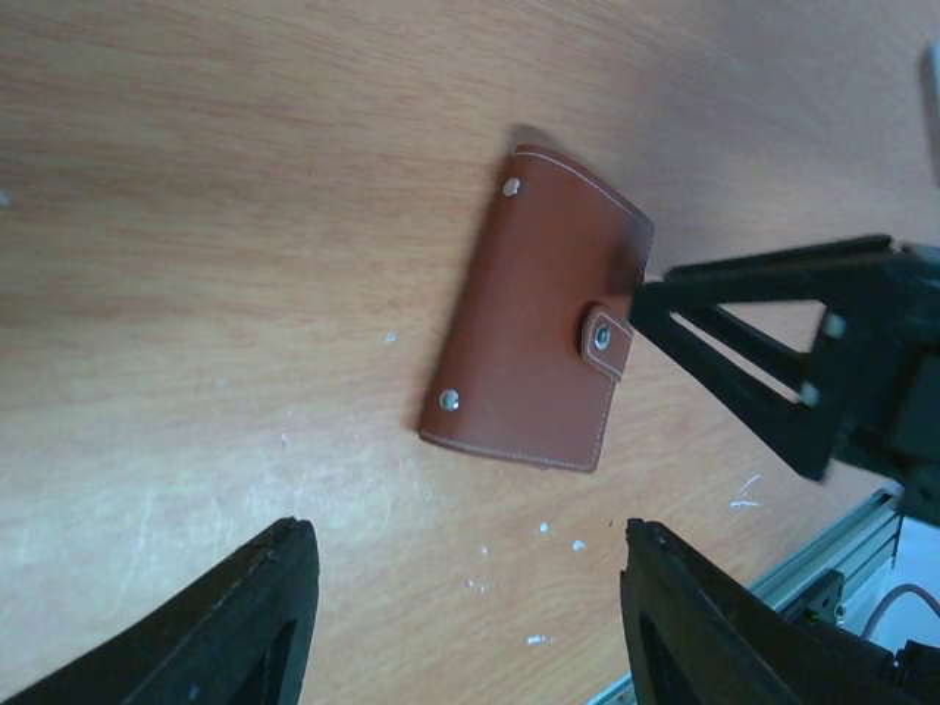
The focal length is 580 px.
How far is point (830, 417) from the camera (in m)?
0.162
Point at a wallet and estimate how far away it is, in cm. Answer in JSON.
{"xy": [536, 348], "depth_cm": 20.1}
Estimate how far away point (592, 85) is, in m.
0.217
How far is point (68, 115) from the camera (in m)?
0.120
